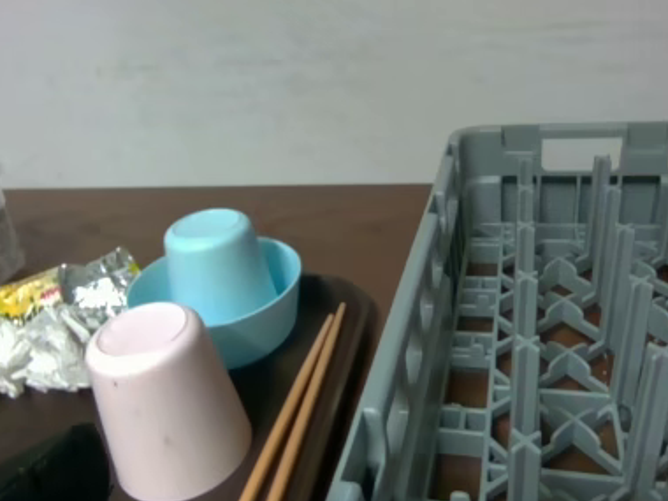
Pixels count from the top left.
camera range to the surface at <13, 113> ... 707mm
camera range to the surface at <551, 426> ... 287mm
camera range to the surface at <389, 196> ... 591mm
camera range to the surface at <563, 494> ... 249mm
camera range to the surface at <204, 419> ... 282mm
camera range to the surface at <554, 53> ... 521mm
